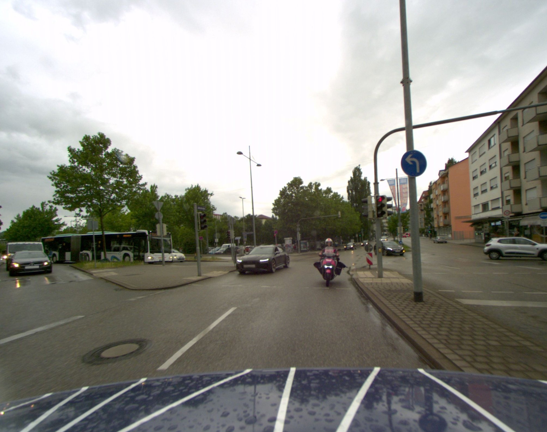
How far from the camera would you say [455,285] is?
25.9 feet

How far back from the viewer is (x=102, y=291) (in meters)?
9.54

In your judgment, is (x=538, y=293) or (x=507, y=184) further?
(x=507, y=184)

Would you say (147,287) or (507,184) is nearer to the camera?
(147,287)

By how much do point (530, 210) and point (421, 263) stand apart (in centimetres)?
2041

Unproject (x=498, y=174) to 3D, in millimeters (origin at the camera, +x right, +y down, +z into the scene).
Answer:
(30664, -5679, 32077)

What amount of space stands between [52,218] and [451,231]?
3308 inches

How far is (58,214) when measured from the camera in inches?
1912

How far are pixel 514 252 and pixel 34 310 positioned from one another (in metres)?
22.7

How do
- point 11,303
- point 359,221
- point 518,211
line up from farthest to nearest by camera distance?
1. point 359,221
2. point 518,211
3. point 11,303

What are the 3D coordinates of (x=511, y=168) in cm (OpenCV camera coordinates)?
(2892, -579, 2849)

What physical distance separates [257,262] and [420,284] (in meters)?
7.38

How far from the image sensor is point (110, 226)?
3397 cm

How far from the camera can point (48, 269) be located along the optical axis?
1636 centimetres

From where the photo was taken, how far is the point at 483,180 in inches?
1471

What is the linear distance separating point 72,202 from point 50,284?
8337 millimetres

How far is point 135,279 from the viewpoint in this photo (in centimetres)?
1226

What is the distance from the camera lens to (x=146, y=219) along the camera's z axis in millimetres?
30046

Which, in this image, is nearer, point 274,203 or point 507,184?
point 507,184

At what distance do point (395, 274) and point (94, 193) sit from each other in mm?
19701

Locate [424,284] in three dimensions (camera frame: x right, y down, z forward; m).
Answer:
(5.48, 2.44, 8.31)

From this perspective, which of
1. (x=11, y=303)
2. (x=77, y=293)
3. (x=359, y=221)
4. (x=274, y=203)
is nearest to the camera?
(x=11, y=303)

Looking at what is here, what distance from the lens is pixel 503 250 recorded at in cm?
1455
